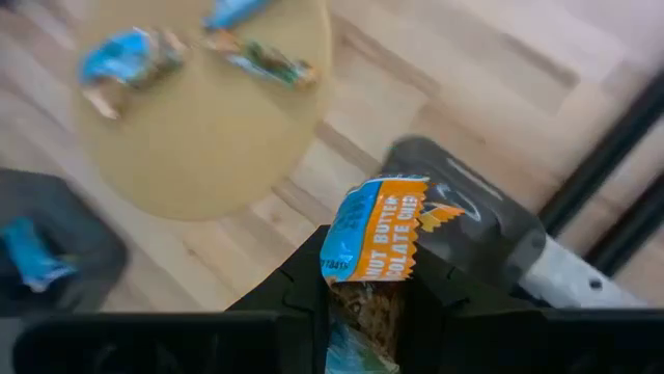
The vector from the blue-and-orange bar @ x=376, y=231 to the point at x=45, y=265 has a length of 49.7 cm.
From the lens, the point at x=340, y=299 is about 7.2 cm away.
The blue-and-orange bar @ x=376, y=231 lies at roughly 7.5 cm from the camera.
